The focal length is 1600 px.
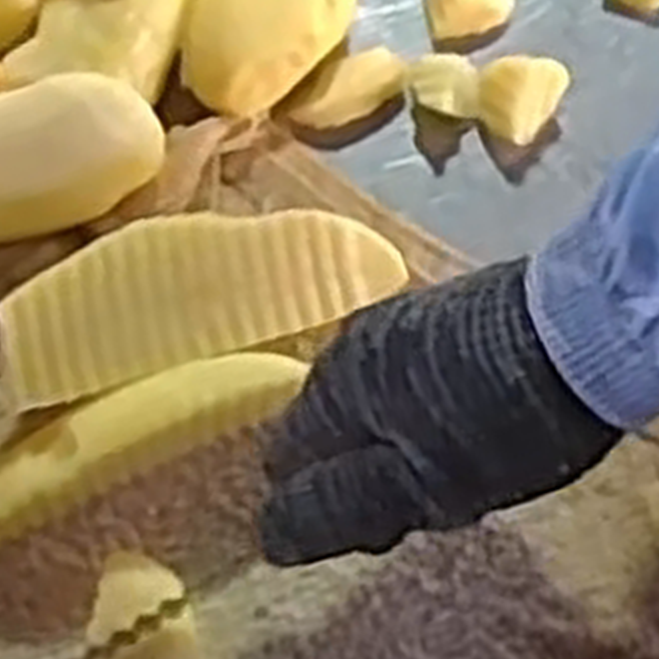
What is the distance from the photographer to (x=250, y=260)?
539mm

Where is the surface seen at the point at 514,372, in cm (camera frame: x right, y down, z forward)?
(5.0, 1.1, 44.0)

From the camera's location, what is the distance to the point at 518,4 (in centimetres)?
62.1

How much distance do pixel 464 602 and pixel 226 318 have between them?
0.12m

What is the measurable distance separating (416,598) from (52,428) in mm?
132

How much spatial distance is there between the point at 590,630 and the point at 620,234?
166 mm

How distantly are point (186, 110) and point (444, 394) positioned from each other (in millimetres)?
194

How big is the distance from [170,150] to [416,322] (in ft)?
0.48

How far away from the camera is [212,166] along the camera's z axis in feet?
1.91

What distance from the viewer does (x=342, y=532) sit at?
1.493ft

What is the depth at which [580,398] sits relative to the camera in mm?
441

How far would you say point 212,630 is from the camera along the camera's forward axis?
0.53 m

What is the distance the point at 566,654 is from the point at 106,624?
15.1 centimetres

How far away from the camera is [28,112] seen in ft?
1.73

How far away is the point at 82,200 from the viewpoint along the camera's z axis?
54.8 cm

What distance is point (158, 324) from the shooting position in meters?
0.53

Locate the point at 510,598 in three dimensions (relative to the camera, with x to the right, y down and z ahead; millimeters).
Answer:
(59, 88, 543)

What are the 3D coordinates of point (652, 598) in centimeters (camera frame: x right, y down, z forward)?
(10.6, 8.8, 54.8)
